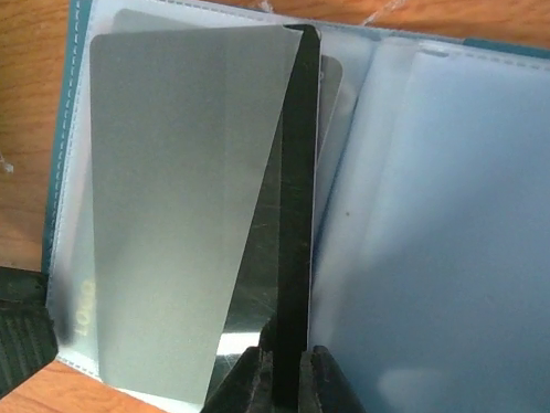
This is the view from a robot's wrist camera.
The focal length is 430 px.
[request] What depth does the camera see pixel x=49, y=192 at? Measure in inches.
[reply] About 5.0 inches from the camera.
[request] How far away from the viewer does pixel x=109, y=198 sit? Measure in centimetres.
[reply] The depth is 10.3 centimetres.
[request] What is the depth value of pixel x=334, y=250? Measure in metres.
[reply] Somewhere near 0.086 metres.
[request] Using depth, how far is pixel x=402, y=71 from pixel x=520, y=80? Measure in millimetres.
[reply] About 19 millimetres.
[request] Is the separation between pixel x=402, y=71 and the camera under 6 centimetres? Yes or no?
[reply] No.
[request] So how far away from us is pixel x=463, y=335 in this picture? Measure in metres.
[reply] 0.076 metres, roughly.
